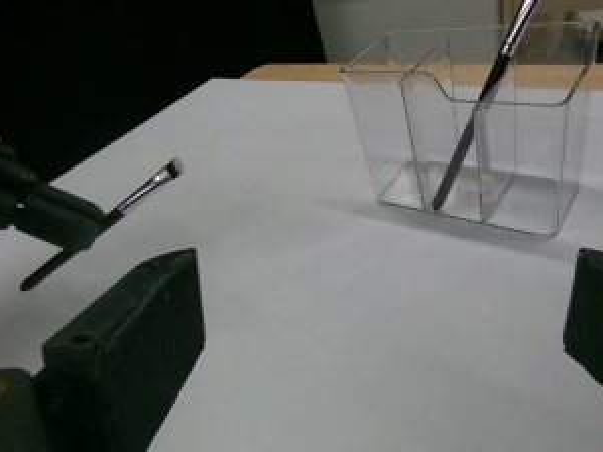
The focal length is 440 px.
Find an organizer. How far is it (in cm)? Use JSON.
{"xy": [414, 77], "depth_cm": 23.2}
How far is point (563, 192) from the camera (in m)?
0.24
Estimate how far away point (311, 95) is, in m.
0.51
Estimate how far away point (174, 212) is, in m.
0.39
